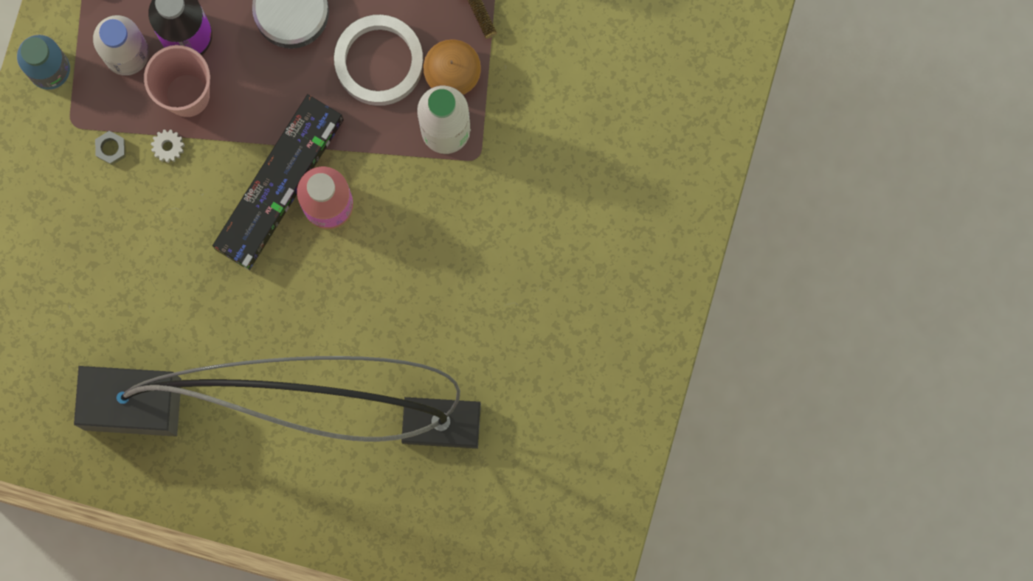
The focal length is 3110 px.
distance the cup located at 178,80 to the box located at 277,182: 0.6 feet
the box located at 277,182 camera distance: 11.4 feet
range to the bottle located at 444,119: 11.1 feet
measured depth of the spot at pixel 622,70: 11.6 feet
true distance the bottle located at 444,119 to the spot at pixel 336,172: 0.5 feet
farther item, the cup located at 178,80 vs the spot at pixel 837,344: The spot at pixel 837,344
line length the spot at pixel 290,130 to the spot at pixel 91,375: 1.2 feet
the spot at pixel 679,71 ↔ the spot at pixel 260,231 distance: 1.7 feet
